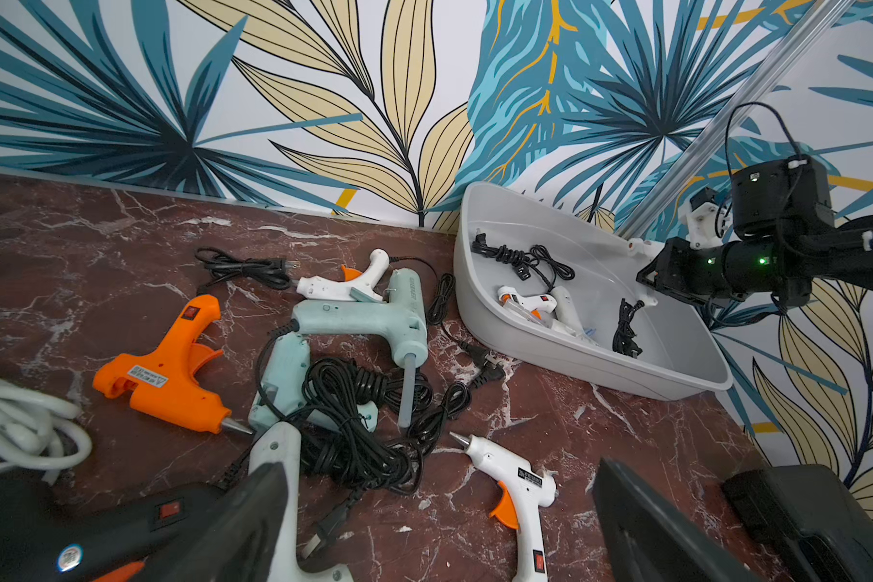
To center the orange trigger at <504, 512> on the gripper's axis, what sideways and vertical motion is required? Give it in inches. A rough figure will do. Use a full sentence.
Answer: You point straight at the orange trigger at <504, 512> after moving 3 in right and 10 in down.
Along the direction of approach, how far does the orange trigger at <504, 512> lie ahead of the tips? Give it in inches. A rough figure will do. Use a full sentence.
Answer: Along the tool axis, the orange trigger at <504, 512> sits beyond the tool tip by 5 in.
